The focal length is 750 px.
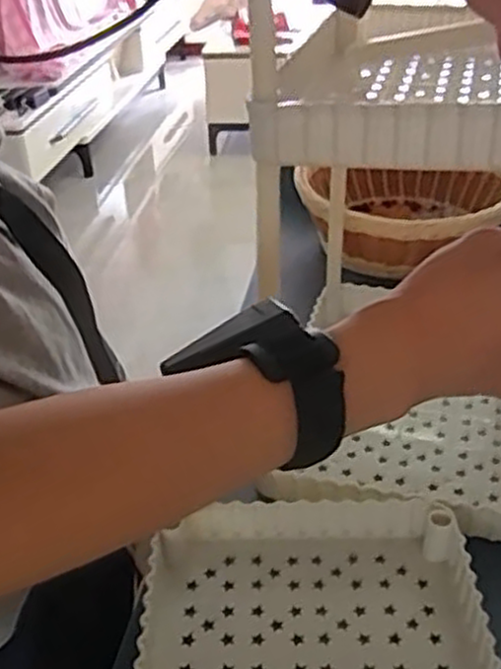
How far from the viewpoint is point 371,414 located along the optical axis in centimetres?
34.9

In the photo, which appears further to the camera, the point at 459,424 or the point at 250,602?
the point at 459,424

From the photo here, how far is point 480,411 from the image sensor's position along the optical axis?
0.635 m

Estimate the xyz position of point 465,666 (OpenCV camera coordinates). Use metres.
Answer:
(0.125, 0.193, 0.417)

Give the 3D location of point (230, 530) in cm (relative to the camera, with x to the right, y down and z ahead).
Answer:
(-1.4, 13.5, 50.2)

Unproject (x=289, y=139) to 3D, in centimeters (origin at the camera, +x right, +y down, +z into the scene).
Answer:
(2.0, -9.9, 41.0)

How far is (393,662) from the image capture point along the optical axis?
0.422m

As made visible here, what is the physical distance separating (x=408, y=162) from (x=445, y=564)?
258mm

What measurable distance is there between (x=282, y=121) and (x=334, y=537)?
272mm

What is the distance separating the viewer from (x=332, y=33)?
622 millimetres

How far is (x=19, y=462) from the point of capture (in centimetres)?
25.2

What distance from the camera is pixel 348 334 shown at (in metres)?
0.341

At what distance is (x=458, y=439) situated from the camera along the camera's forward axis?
0.611 metres

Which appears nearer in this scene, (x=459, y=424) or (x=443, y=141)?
(x=443, y=141)

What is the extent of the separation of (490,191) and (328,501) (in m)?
0.541

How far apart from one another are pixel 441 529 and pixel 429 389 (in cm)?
17.2

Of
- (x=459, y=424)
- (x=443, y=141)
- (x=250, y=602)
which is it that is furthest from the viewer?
(x=459, y=424)

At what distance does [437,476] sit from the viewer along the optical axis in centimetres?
56.5

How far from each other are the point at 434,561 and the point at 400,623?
54 mm

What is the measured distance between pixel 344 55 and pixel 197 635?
44.7 cm

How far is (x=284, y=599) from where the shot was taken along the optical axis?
1.523 feet

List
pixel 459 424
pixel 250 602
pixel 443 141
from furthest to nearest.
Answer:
pixel 459 424
pixel 250 602
pixel 443 141
